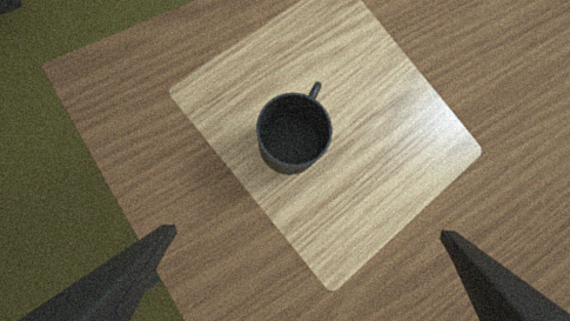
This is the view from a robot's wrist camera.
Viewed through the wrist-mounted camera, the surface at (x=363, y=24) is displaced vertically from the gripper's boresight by 2 inches up.
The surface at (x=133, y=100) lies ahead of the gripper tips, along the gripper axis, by 12 inches.
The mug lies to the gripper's left.
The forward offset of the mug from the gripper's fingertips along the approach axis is 12 inches.
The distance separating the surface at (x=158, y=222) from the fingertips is 13 inches.
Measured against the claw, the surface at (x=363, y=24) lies right.
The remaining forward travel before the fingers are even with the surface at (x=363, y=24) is 17 inches.
